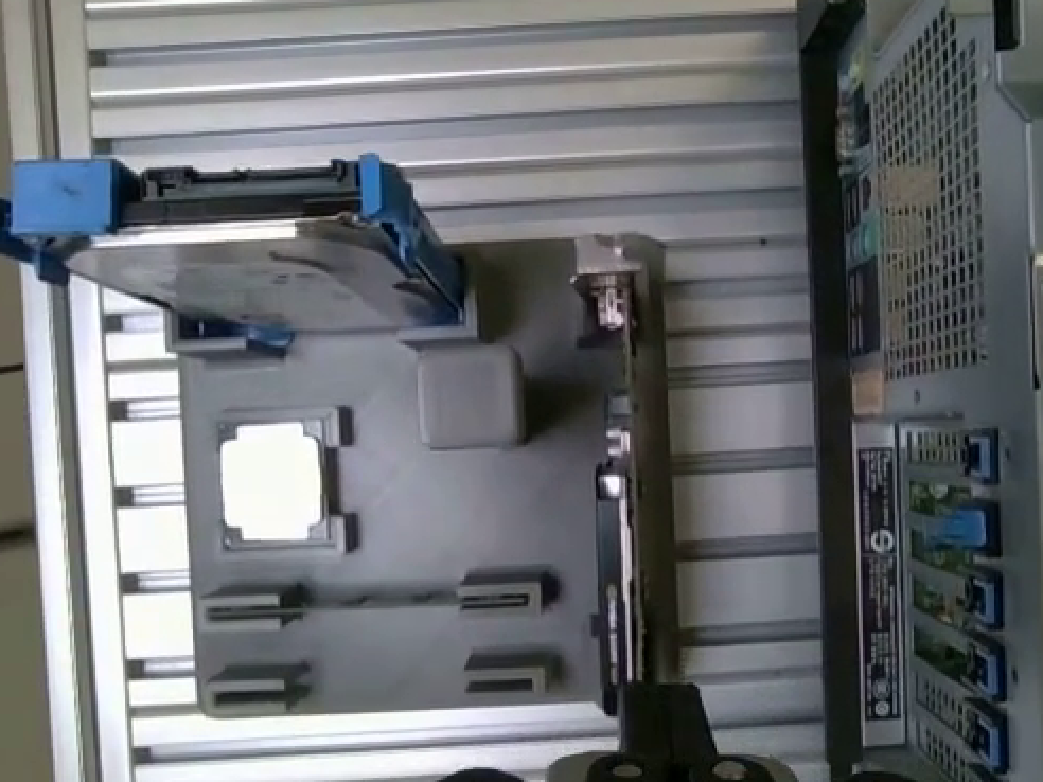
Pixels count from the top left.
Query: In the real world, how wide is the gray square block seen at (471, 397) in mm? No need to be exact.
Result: 28
